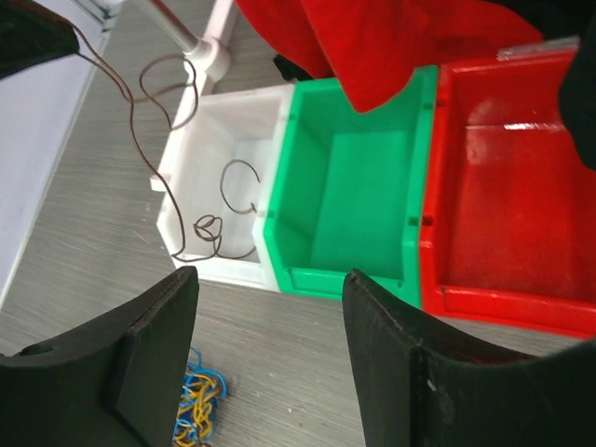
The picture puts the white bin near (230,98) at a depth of 15.4 in.
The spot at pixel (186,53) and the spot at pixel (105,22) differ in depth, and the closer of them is the spot at pixel (186,53).
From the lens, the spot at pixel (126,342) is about 3.1 in away.
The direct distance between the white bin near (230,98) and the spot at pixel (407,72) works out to 7.9 in.
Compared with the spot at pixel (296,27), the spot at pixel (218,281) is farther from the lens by 3.0 in.
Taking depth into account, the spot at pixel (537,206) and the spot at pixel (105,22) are 31.5 in apart.
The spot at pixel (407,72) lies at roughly 9.5 in from the camera.
